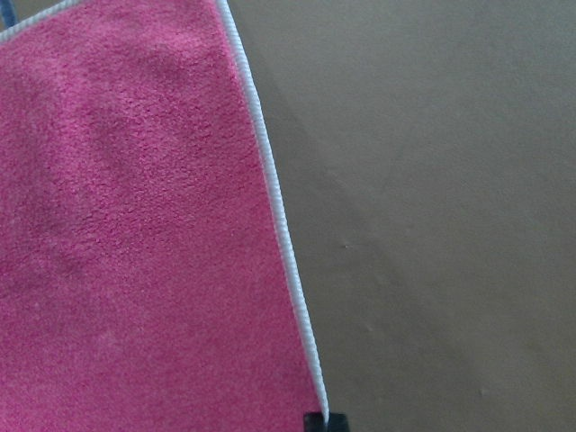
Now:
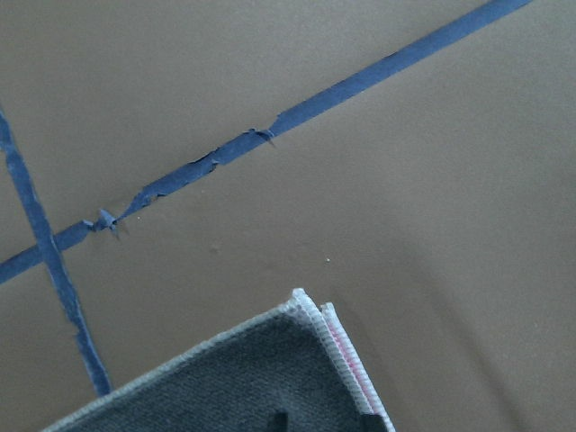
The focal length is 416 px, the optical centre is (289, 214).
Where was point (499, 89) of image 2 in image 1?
out of view
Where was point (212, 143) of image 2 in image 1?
out of view
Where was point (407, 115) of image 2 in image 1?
out of view
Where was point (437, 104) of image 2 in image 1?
out of view
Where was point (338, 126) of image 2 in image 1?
out of view
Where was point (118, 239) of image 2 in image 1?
out of view
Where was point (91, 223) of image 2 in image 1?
out of view
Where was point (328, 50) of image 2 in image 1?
out of view
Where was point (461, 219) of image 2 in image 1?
out of view
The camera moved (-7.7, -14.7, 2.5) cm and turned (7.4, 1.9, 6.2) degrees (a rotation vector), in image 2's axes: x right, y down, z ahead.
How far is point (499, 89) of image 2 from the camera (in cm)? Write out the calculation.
Match in image 1: out of view, so can't triangulate
Depth by eye ≈ 20.3 cm
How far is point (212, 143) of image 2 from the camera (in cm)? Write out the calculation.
Match in image 1: out of view, so can't triangulate
Depth by eye ≈ 21.9 cm
